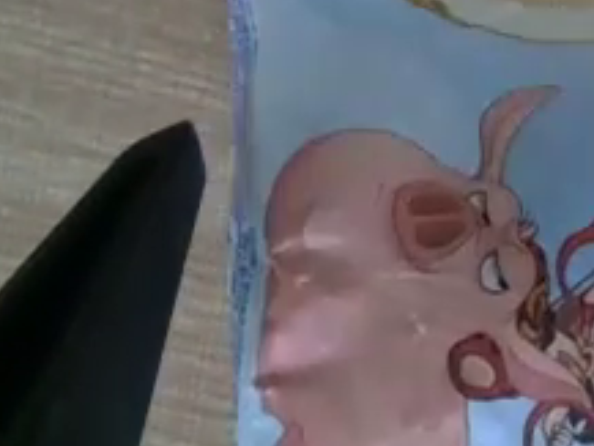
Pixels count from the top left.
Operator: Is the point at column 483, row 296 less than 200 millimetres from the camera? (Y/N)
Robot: Y
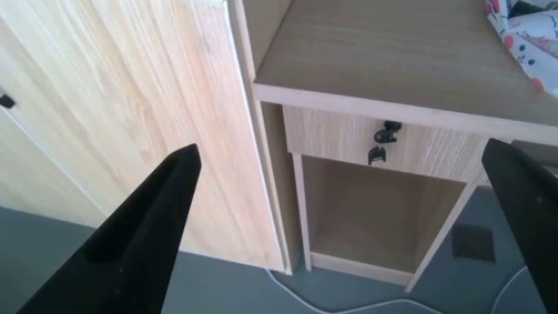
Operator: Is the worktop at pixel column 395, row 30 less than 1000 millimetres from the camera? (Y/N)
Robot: Y
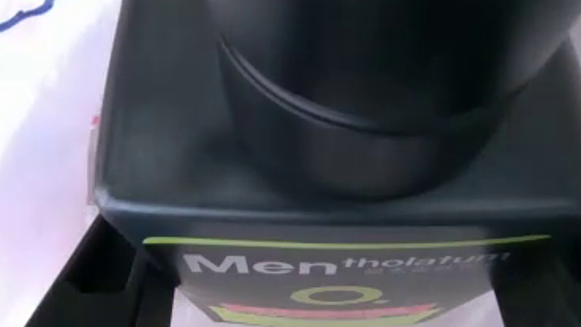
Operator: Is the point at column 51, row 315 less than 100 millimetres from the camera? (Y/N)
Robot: Y
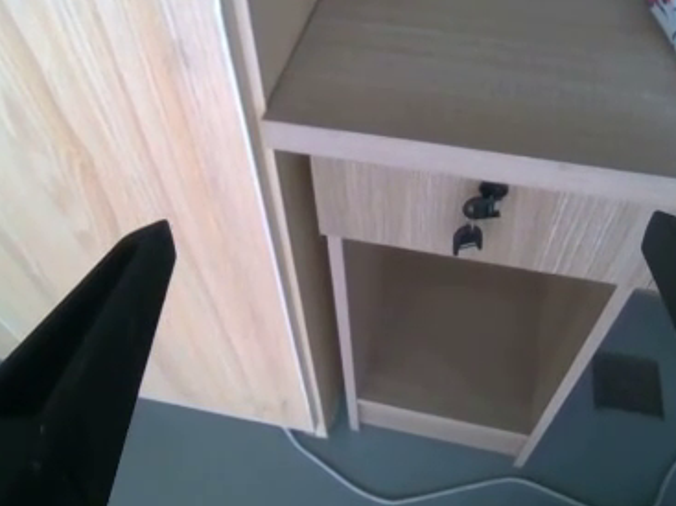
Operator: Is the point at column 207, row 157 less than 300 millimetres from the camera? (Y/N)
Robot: N
